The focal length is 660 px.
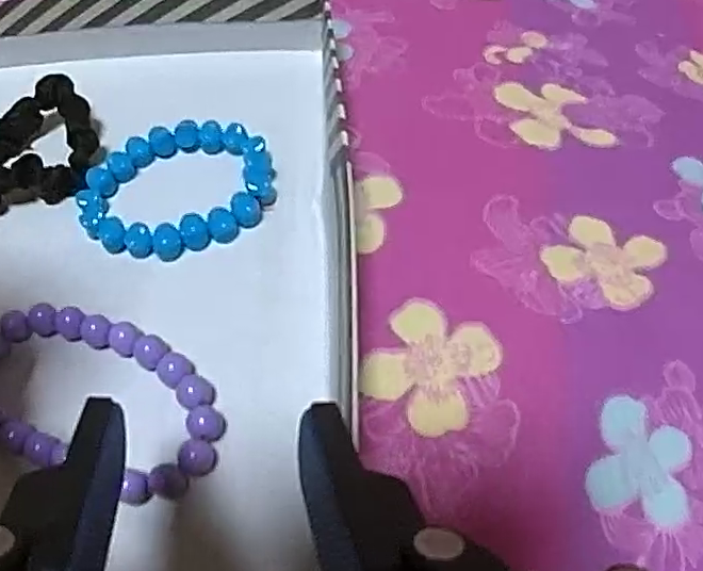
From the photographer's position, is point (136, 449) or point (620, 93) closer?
point (136, 449)

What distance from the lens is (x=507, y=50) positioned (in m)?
0.272

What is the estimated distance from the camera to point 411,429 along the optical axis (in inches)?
6.79

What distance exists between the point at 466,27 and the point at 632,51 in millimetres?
84

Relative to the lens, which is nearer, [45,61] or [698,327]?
[698,327]

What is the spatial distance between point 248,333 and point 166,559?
6.8 cm

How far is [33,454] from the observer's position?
6.07 inches

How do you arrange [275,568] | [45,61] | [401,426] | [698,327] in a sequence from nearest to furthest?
[275,568]
[401,426]
[698,327]
[45,61]

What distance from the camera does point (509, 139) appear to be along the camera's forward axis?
0.239 m

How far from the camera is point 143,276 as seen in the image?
0.194 m

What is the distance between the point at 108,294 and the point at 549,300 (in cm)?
13.7

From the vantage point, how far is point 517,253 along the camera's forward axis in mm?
208

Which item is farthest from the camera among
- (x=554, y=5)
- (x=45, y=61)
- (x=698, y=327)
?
(x=554, y=5)

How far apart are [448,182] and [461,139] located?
0.078ft

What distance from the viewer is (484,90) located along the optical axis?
0.255m

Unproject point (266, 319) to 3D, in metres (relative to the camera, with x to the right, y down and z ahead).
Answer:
(-0.024, 0.010, 0.188)

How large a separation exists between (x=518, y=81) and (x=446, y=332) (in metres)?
0.127

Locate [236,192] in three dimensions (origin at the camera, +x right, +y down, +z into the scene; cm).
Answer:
(-3.6, -3.0, 20.4)

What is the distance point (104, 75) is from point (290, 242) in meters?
0.119

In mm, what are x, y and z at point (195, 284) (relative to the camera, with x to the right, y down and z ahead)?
(-47, 0, 193)

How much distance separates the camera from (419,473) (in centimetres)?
16.6

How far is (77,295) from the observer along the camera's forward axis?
0.188m

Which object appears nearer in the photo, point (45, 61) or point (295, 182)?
point (295, 182)
